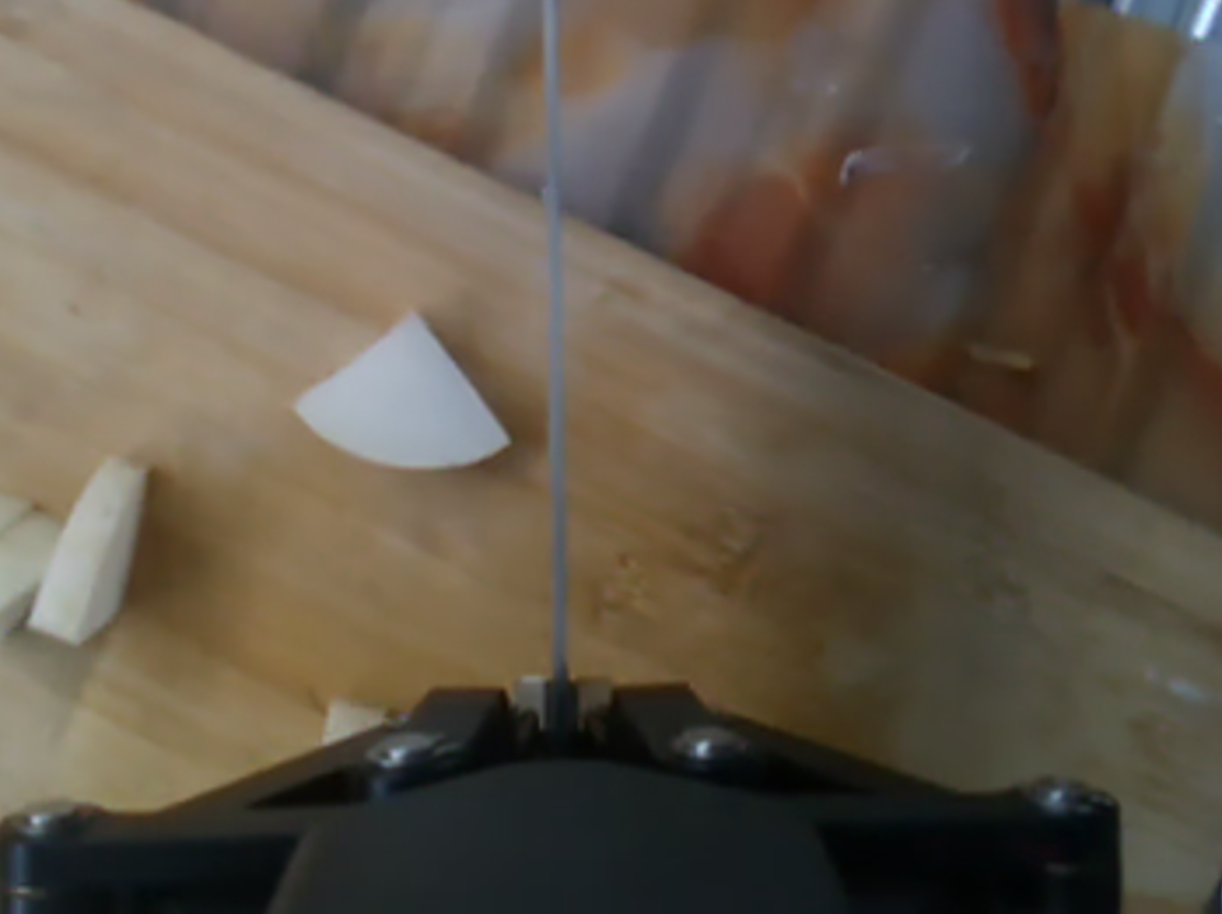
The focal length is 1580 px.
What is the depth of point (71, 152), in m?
0.34
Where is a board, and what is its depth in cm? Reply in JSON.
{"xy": [113, 236], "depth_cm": 34.1}
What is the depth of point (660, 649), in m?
0.33
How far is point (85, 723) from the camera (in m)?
0.34
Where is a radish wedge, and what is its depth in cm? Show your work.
Pixel: (404, 411)
Opposite edges: (353, 357), (435, 466)
Apparent size = √((435 − 353)² + (466 − 357)²) = 136 px
True size ≈ 2.9 cm
Depth = focal length × true size ÷ apparent size = 1580 × 2.9 ÷ 136 = 33.7 cm
